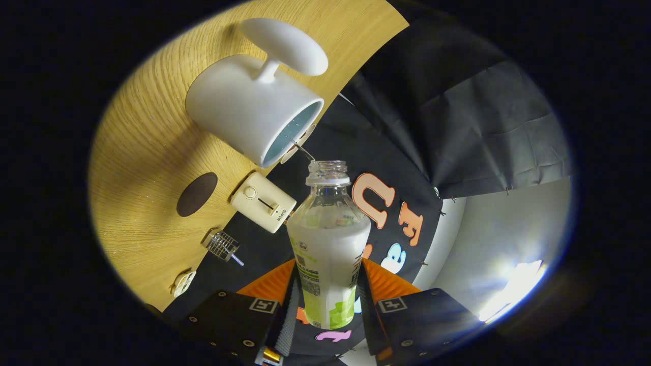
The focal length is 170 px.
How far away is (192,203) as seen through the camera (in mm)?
206

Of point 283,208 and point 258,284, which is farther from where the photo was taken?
point 283,208

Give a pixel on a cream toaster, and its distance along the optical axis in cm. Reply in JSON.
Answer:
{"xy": [263, 202], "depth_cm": 38.0}

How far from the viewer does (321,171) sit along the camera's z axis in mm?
104

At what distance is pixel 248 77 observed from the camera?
7.0 centimetres

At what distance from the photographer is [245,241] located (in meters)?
0.569

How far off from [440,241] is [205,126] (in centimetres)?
256.8

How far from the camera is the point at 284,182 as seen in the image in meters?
0.707

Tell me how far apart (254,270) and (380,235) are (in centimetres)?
69.6

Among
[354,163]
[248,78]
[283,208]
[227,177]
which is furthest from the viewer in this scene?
[354,163]

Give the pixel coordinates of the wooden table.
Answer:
(147,152)

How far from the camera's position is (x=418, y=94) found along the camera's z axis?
71.8cm

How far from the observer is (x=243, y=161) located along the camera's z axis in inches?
12.47

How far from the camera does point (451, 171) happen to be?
1.140 m

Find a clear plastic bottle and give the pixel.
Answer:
[329,239]

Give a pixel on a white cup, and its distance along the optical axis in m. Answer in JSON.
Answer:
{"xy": [249, 109], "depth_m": 0.077}

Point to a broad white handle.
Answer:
[287, 46]

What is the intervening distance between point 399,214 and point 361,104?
0.877 metres

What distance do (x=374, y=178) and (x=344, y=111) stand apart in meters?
0.540

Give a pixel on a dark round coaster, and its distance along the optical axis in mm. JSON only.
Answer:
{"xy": [197, 193], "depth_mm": 208}

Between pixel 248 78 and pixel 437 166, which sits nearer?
pixel 248 78

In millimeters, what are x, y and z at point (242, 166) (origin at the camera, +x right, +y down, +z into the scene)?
(-188, -56, 323)

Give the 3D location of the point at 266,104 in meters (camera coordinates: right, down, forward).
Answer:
(-0.035, -0.055, 0.078)
